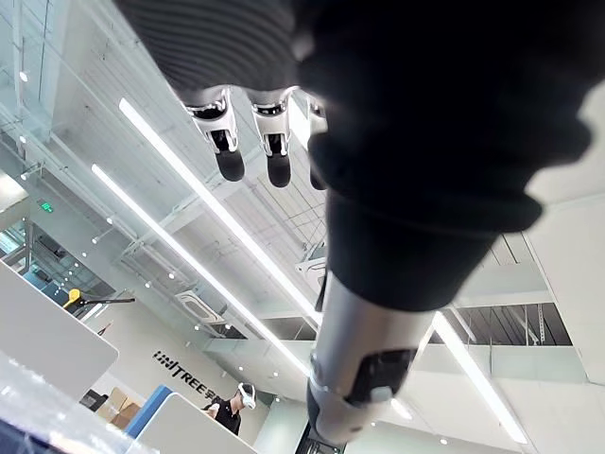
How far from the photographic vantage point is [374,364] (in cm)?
9.7

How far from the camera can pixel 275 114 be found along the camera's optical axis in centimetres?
13.7

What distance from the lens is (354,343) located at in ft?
0.234

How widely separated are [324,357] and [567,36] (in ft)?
0.357

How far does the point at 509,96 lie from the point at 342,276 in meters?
0.046

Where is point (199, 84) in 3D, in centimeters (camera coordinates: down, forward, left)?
(-3.8, 7.3, 2.8)

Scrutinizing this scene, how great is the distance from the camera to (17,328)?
828mm

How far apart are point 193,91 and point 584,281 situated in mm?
2514

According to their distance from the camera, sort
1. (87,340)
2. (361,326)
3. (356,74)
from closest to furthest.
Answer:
1. (356,74)
2. (361,326)
3. (87,340)

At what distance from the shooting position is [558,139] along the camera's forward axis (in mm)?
49

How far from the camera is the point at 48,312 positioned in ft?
2.911

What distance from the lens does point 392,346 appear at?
0.070 meters

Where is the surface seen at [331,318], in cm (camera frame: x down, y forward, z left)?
(2.1, 7.4, -0.5)

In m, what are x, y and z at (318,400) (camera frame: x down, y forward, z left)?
(0.072, 0.125, -0.003)

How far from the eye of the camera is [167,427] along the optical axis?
1.043m

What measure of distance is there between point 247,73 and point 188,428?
4.461 feet

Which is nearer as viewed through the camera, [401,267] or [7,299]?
[401,267]

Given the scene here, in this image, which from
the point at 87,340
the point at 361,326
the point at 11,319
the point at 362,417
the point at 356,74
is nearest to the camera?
the point at 356,74

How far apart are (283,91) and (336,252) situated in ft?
0.152

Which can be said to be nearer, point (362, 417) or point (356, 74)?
point (356, 74)

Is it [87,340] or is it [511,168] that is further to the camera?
[87,340]

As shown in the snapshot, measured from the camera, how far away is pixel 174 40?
0.062 meters

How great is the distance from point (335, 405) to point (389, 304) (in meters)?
0.074
